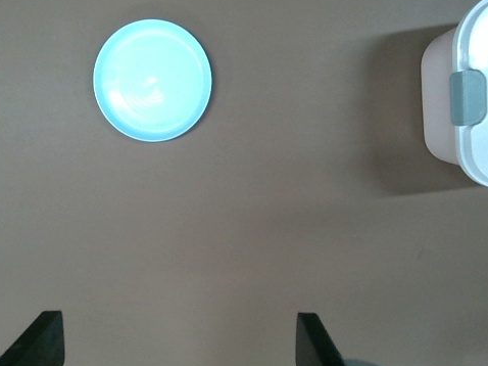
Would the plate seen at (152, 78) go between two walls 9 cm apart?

nope

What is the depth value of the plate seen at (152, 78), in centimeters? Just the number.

62.7

